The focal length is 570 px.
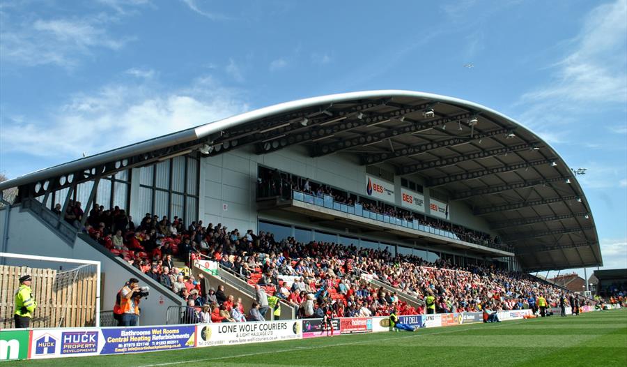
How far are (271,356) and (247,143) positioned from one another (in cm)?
1820

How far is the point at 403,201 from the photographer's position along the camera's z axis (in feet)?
147

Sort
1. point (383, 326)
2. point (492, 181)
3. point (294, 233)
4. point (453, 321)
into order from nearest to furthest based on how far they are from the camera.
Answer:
1. point (383, 326)
2. point (453, 321)
3. point (294, 233)
4. point (492, 181)

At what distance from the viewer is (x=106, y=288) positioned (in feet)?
61.4

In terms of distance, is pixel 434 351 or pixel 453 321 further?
pixel 453 321

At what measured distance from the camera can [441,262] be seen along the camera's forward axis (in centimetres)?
4978

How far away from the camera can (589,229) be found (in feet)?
193

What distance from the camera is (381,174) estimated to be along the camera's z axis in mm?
42656

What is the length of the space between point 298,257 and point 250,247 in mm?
3404

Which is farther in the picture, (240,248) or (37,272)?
(240,248)

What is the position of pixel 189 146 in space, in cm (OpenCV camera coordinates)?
(-473, -143, 2173)

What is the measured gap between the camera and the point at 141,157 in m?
21.1

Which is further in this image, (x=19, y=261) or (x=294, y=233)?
(x=294, y=233)

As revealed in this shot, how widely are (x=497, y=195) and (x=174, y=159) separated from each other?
3624 centimetres

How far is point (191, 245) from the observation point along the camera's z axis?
23.2 metres

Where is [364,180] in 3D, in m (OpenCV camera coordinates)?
(3.64, -0.22, 40.41)

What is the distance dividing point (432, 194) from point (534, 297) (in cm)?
1257

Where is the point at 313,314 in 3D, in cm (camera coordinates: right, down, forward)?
(1, 486, 2117)

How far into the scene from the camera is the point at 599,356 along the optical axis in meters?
9.72

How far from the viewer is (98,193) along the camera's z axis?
23.5 metres

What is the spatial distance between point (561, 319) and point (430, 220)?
21706 mm

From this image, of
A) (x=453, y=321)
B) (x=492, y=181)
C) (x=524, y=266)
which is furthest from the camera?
(x=524, y=266)

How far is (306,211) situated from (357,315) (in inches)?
378
